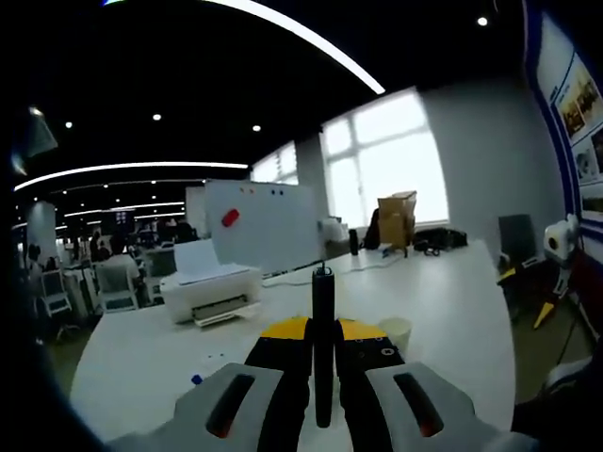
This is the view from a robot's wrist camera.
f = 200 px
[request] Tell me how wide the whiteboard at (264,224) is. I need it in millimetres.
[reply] 603 millimetres
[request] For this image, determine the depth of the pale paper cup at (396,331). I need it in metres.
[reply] 0.326 metres
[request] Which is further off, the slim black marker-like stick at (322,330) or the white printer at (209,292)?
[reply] The white printer
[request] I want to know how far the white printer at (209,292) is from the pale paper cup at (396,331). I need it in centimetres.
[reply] 63.7 centimetres
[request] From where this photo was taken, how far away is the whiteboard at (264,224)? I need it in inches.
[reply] 48.8 inches
